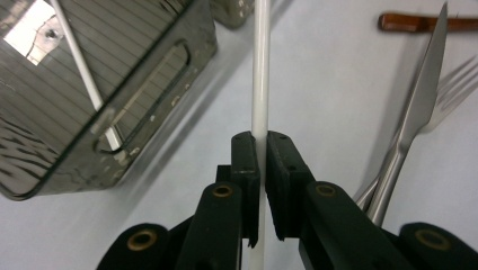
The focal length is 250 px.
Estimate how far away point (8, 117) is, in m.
0.201
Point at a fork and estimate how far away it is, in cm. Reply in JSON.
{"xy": [457, 86], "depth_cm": 19.9}
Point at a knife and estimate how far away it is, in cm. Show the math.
Position in the image: (422, 98)
Edges: (403, 111), (429, 121)
Span in the image = √((429 − 403)² + (121 − 111)²) = 28 px
Physical span ≈ 2.1 cm
Depth = focal length × physical span ÷ span in the image = 250 × 2.1 ÷ 28 = 18.8 cm
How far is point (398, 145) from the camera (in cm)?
18.0
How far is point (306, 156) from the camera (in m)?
0.193
